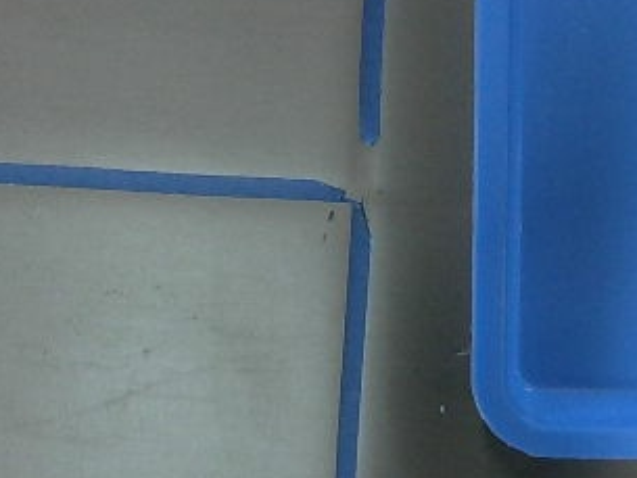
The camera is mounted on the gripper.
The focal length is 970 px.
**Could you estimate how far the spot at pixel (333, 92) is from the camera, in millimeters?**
455 millimeters.

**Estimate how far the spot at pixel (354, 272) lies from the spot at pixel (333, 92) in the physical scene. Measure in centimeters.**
8.6 centimeters.

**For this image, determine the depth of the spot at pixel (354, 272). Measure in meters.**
0.464 meters.

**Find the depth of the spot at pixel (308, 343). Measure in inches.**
18.5 inches.

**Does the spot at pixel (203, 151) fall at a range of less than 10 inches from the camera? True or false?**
False.

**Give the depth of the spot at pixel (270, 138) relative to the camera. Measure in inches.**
18.1 inches.

